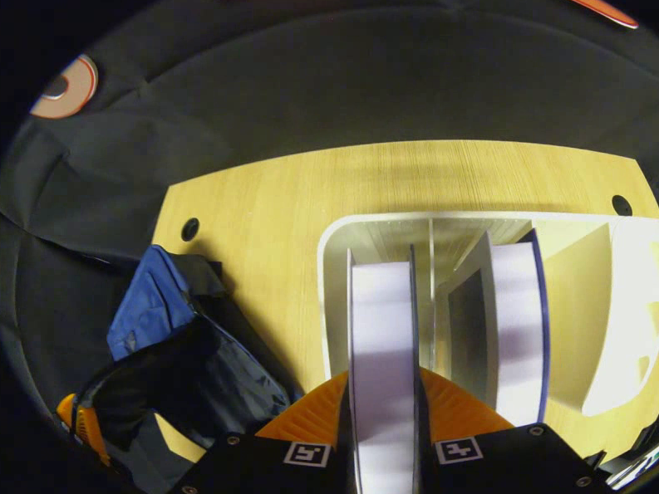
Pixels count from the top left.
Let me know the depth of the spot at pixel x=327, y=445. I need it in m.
approx. 0.064 m
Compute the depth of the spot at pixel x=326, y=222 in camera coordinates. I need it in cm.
approx. 42.6 cm
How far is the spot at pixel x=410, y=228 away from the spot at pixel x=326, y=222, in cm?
approx. 23.4 cm
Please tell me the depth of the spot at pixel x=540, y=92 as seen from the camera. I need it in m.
approx. 0.202 m
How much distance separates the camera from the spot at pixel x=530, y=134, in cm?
approx. 31.8 cm
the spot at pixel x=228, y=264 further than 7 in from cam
yes
